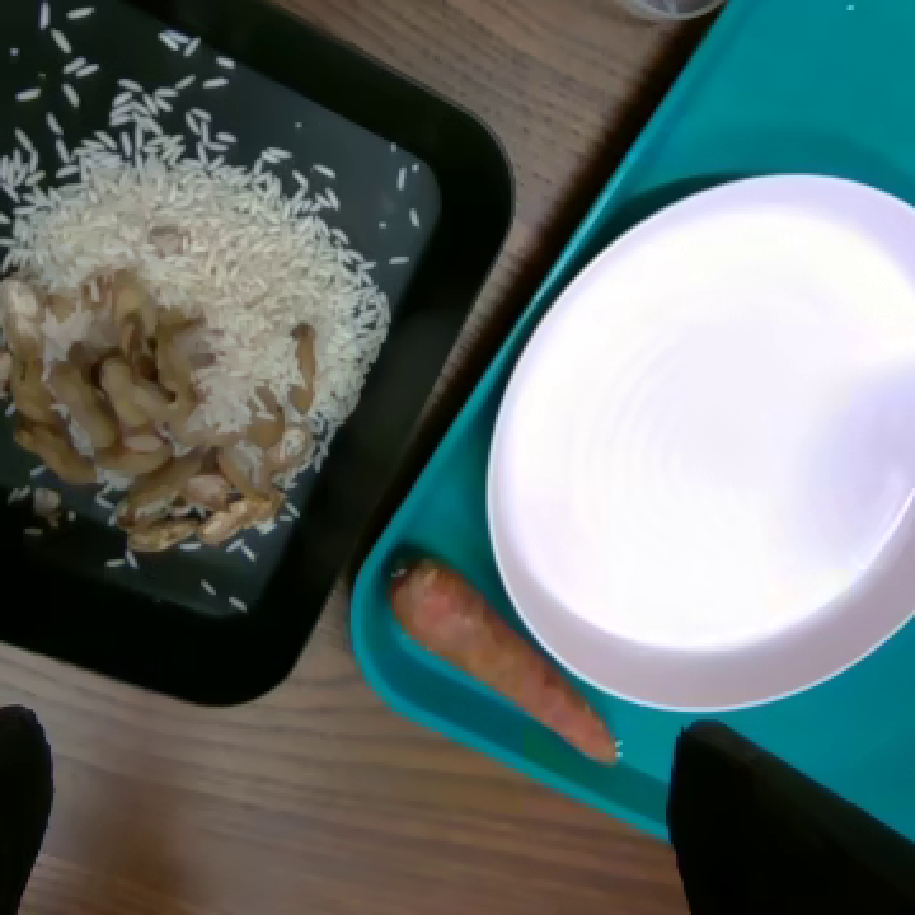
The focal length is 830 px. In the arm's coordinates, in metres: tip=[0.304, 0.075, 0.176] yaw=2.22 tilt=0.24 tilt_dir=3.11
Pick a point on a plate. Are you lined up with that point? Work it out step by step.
Plate: at (748, 433)
Spot straight below the gripper: (276, 426)
Offset right in the picture ≈ 0.164 m
Offset up in the picture ≈ -0.008 m
Picture right, in the arm's axes = (cos(yaw), sin(yaw)) = (cos(2.22), sin(2.22)) = (-0.605, 0.797)
Picture up, in the arm's axes = (-sin(yaw), cos(yaw)) = (-0.797, -0.605)
Move = offset right × picture right + offset up × picture up = 0.164 × (-0.605, 0.797) + (-0.008) × (-0.797, -0.605) = (-0.093, 0.136) m
Goal = tip + move = (0.304, 0.075) + (-0.093, 0.136) = (0.211, 0.211) m
Length of the move = √((-0.093)² + 0.136²) = 0.165 m
Lined up (within 0.02 m)? 0.165 ≥ 0.02, so no
